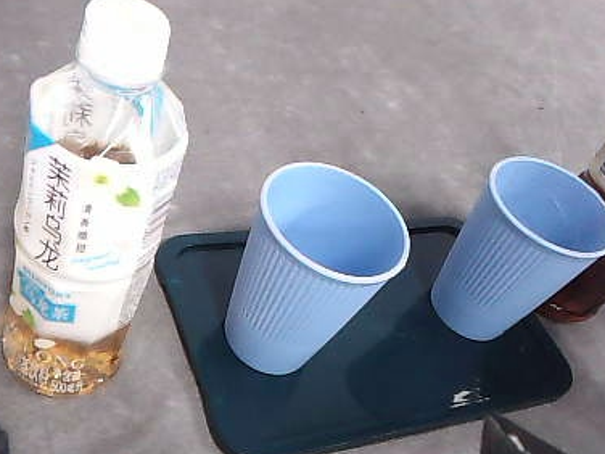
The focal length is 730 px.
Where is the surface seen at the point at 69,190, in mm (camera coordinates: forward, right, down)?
(272, -88, -14)

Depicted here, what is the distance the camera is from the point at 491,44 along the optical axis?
33.06 inches

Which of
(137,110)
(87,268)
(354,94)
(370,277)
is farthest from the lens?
(354,94)

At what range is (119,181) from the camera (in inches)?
10.65

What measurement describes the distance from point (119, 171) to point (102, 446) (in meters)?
0.17

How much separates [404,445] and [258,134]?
10.69 inches

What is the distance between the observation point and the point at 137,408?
1.257ft

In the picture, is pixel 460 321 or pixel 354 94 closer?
pixel 460 321

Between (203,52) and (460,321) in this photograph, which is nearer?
(460,321)

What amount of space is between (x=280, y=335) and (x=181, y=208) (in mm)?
147

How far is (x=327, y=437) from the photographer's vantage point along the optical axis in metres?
0.41

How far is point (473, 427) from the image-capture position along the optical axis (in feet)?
1.51

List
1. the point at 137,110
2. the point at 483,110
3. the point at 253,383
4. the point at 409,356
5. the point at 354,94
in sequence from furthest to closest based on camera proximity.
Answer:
1. the point at 483,110
2. the point at 354,94
3. the point at 409,356
4. the point at 253,383
5. the point at 137,110

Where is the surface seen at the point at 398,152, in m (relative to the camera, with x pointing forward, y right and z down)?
(0.637, 0.081, -0.064)

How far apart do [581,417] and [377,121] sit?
297 mm

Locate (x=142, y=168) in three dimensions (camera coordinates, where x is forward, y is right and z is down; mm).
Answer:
(271, -60, -22)

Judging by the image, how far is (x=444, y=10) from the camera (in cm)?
85.7

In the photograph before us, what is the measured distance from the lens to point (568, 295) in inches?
21.43

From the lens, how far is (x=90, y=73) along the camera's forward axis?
0.26 m

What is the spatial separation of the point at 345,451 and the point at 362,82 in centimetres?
38.4

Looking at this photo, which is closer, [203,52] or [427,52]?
[203,52]

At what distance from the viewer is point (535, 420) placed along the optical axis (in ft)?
1.58

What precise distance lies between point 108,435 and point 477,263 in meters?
0.25
